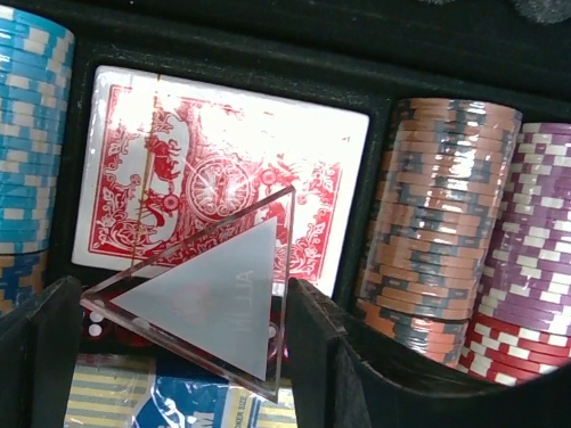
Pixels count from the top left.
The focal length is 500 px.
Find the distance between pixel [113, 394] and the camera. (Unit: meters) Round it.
0.16 m

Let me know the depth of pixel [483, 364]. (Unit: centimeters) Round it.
18 cm

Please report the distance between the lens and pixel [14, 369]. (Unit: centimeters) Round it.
8 cm

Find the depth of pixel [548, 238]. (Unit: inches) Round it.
7 in

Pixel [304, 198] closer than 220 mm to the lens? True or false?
true

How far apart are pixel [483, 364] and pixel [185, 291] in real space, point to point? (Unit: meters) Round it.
0.11 m

